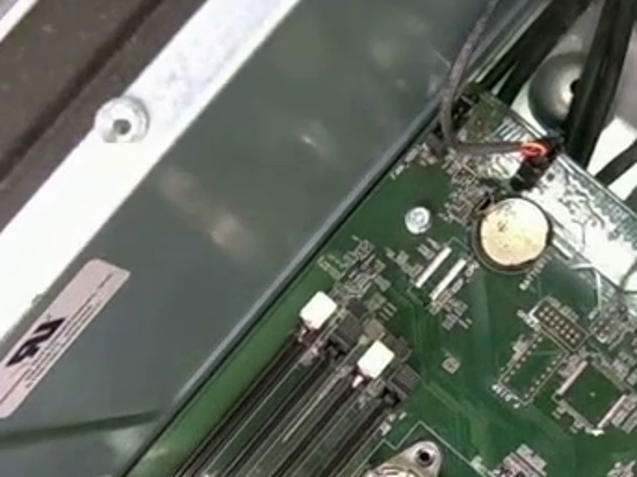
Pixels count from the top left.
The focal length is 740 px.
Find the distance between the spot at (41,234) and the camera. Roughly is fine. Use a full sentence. Measured from the camera, the spot at (41,234) is 3 in away.
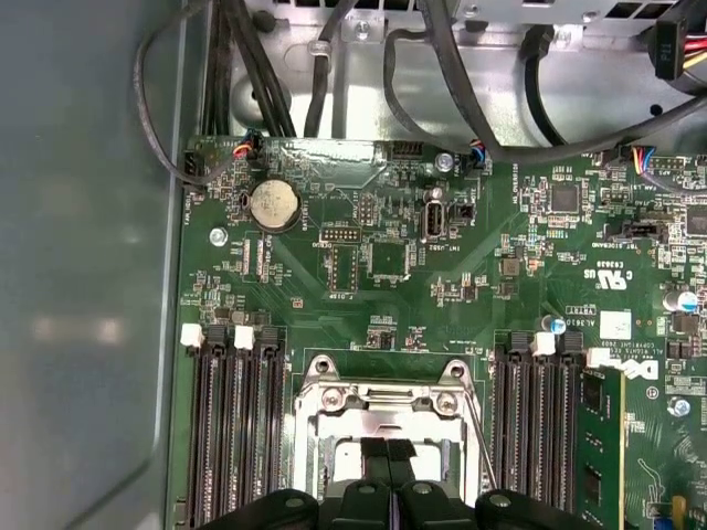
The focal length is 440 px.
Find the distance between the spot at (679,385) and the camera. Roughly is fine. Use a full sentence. Measured from the camera, the spot at (679,385) is 7 in away.
